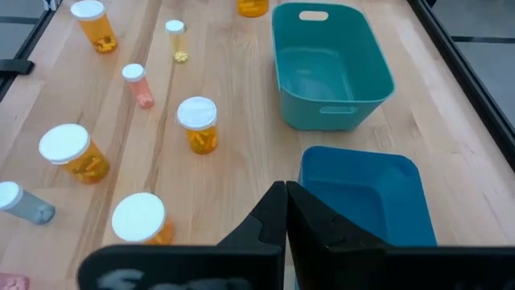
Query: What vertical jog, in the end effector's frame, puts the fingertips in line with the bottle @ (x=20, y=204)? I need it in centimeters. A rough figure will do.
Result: 8 centimeters down
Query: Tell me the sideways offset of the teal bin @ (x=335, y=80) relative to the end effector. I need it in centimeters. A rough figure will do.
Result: 11 centimeters to the right
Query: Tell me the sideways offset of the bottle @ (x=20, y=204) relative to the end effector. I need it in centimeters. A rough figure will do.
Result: 24 centimeters to the left
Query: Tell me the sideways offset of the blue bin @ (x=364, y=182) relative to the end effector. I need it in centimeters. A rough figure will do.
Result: 12 centimeters to the right
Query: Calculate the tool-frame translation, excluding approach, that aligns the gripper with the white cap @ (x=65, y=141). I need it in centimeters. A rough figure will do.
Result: 21 centimeters to the left, 3 centimeters down
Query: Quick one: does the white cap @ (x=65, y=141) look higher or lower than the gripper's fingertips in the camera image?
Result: higher
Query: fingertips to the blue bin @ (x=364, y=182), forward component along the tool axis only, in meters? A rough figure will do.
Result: 0.19 meters
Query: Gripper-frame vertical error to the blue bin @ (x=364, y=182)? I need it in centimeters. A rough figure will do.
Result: 10 centimeters down
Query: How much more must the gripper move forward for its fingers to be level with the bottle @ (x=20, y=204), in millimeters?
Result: 112 millimeters
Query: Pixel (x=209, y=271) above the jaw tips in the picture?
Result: no
